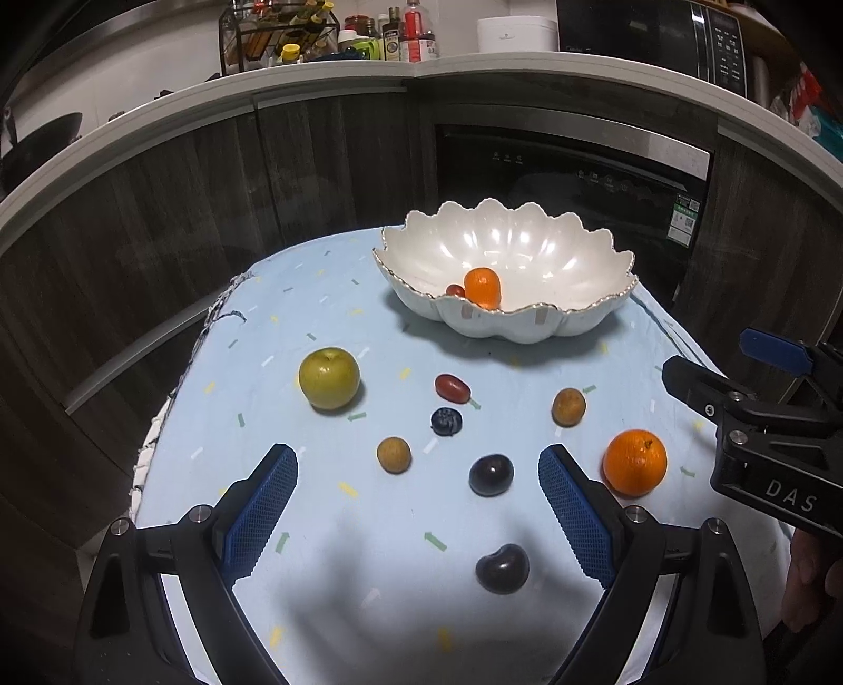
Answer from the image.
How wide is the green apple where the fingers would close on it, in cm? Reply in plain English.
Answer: It's about 4.6 cm across.
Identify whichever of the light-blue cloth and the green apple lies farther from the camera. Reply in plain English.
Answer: The green apple is deeper.
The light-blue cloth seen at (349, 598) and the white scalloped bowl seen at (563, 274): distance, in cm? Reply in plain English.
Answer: I get 39.7 cm.
